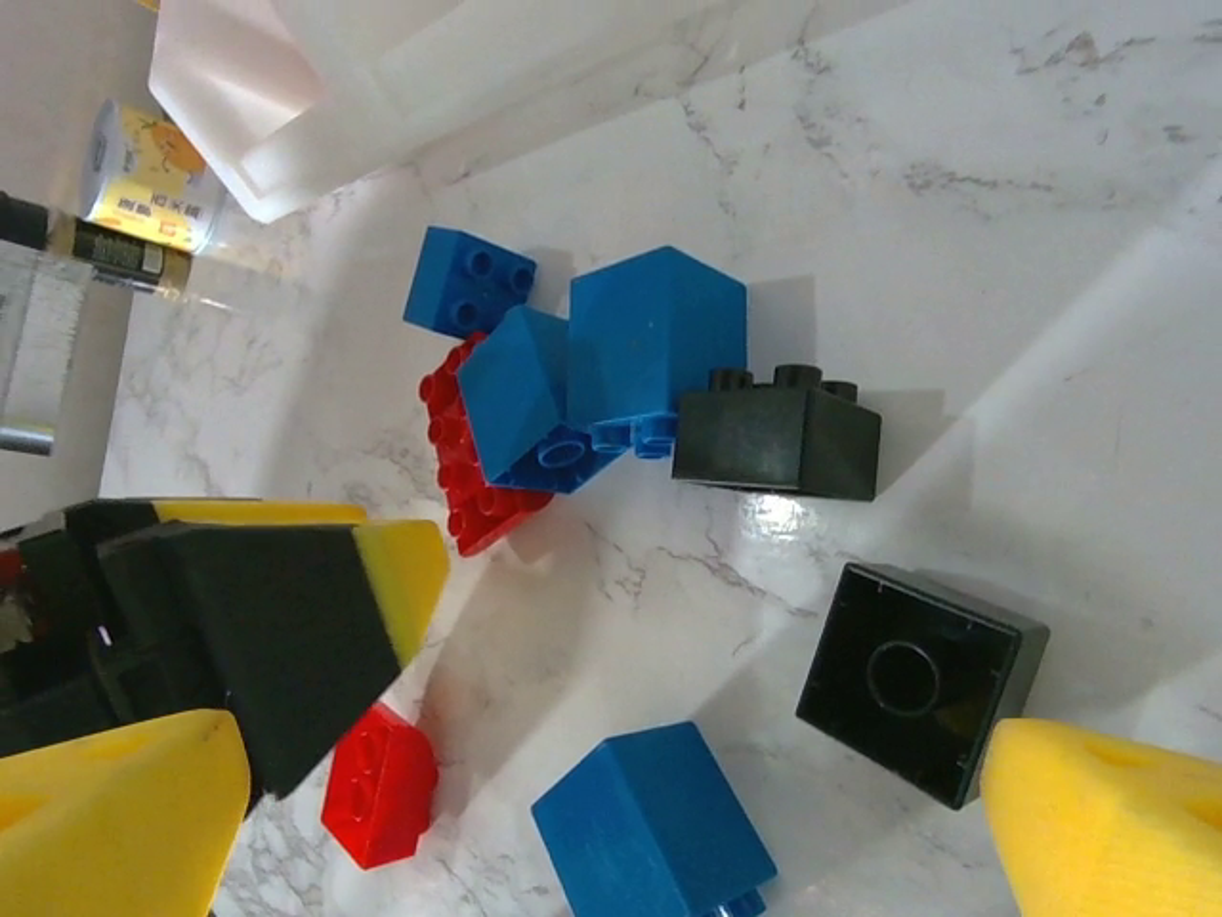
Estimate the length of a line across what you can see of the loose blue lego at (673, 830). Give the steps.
Physical span ≈ 4.4 cm
Edges: (557, 878), (739, 803)
Span in the image = √((739 − 557)² + (878 − 803)²) = 197 px
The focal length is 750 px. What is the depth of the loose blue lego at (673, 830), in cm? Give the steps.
Distance from the camera = focal length × physical span / span in the image = 750 × 4.4 / 197 = 16.8 cm
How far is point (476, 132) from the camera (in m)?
0.282
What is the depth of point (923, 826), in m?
0.145
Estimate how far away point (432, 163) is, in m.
0.302
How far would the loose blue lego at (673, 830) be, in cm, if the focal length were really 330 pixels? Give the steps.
Distance from the camera = focal length × physical span / span in the image = 330 × 4.4 / 197 = 7.4 cm
